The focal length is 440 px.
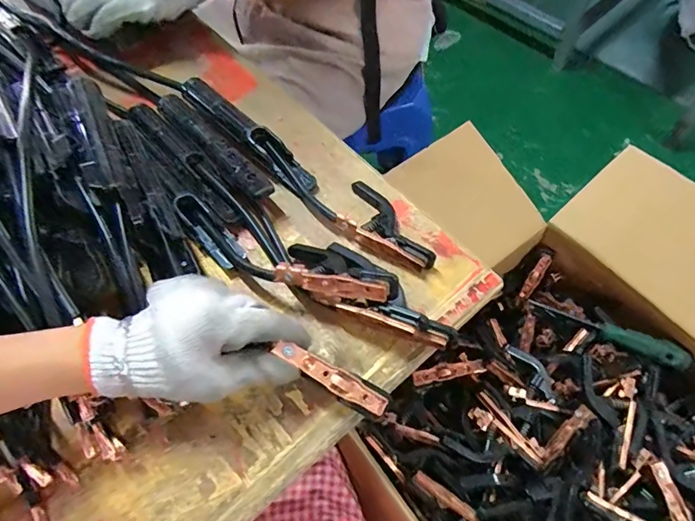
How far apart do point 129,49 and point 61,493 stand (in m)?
0.499

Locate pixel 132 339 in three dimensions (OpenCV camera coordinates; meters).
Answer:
(-0.141, 0.053, 0.310)

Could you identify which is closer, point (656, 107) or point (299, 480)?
point (299, 480)

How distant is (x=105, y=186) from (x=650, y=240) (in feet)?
1.937

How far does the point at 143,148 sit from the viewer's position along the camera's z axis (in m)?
0.465

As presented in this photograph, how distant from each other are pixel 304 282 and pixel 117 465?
0.198m

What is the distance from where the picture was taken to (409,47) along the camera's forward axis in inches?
26.84

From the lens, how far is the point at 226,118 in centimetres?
48.9

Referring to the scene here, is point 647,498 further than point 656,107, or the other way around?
point 656,107

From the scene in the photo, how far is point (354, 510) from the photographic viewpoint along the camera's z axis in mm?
447

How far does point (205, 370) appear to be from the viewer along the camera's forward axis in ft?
1.006

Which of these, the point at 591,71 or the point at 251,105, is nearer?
the point at 251,105

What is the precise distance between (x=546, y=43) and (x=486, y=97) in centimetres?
28.5

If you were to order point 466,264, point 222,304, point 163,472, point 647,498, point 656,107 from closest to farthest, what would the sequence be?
point 222,304
point 163,472
point 466,264
point 647,498
point 656,107

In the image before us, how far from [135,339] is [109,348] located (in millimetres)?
17

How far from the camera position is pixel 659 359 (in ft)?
1.525

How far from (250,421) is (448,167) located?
357mm

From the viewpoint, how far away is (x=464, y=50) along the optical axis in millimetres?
1641

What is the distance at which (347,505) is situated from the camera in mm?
448

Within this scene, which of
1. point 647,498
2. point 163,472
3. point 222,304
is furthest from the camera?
point 647,498

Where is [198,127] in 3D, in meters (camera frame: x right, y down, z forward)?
(-0.158, -0.143, 0.494)

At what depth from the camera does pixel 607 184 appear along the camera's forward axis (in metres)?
0.524

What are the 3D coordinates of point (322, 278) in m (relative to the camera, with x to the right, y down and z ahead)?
(-0.019, 0.014, 0.357)
